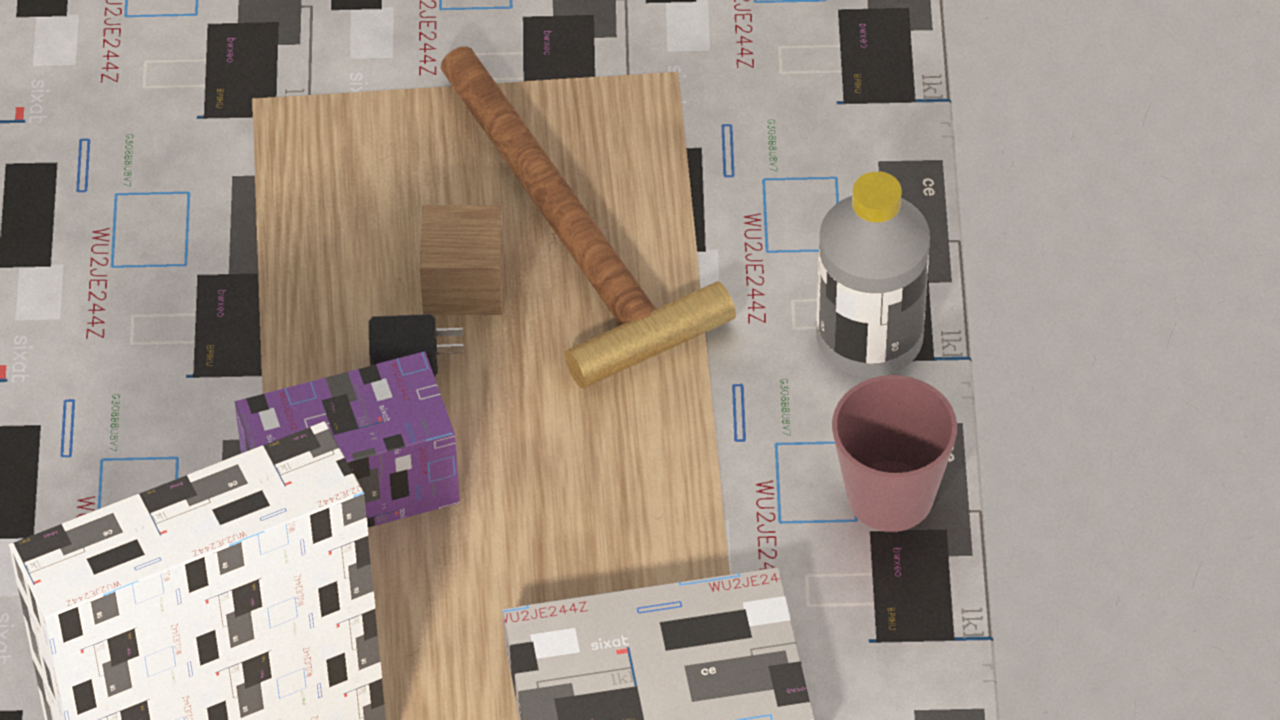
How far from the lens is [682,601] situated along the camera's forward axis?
9.498 feet

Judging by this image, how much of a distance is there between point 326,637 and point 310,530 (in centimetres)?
11.0

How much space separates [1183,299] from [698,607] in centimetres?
140.8

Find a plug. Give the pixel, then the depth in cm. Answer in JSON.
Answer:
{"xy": [409, 338], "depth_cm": 301.7}

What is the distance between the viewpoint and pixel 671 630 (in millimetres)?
2883

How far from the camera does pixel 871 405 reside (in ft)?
9.71

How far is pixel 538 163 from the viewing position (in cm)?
311.2

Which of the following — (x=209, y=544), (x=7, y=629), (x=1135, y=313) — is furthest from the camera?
(x=1135, y=313)

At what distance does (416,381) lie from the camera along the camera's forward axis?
2.95m

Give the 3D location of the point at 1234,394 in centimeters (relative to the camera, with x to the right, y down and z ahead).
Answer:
(51.5, 3.0, 415.3)

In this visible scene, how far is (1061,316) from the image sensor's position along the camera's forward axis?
420.4 centimetres

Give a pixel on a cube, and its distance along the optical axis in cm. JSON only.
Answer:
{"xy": [461, 259], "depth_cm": 303.4}

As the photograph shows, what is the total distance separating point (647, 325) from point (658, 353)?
0.069 feet

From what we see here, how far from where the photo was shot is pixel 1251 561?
405.0cm

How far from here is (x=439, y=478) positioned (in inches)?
116.39

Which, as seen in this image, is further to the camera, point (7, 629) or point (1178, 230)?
point (1178, 230)

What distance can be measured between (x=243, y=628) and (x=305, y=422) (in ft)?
0.85

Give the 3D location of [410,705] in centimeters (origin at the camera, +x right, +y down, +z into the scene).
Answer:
(-13.9, 20.9, 289.8)

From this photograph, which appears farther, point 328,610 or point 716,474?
point 716,474
